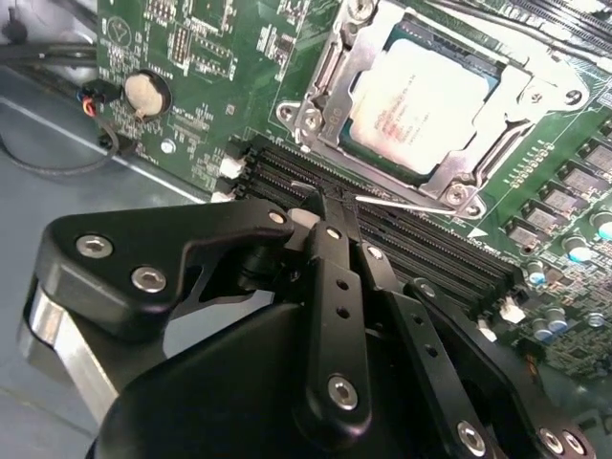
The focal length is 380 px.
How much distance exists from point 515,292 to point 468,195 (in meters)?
0.05

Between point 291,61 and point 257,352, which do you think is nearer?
point 257,352

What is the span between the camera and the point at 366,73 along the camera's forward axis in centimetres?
14.3

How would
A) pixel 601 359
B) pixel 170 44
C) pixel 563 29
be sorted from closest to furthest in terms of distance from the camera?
pixel 563 29, pixel 170 44, pixel 601 359

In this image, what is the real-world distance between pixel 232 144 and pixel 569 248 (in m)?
0.15

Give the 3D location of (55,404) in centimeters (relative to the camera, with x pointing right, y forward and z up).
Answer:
(-7.7, 11.6, -5.5)

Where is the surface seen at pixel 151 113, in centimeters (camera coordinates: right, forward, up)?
(-7.4, 18.3, 5.6)

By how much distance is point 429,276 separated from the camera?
19.5cm

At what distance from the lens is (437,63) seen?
134 mm

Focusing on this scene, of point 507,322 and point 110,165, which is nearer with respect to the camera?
point 507,322

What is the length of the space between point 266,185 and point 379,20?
9.0 centimetres

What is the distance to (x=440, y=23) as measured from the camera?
0.13m

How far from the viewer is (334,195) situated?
151mm

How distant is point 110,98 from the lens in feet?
0.60

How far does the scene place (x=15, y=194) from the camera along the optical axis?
165 millimetres

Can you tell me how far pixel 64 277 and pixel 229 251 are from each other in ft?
0.15

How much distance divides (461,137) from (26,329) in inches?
5.81

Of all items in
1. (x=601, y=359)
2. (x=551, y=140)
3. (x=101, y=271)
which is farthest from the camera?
(x=601, y=359)

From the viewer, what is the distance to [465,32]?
0.13 metres

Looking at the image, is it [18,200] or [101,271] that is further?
[18,200]

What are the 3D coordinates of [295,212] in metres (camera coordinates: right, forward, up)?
(-0.003, 0.128, 0.005)

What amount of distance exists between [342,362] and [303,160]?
0.12 metres

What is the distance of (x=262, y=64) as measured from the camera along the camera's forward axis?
0.16 meters
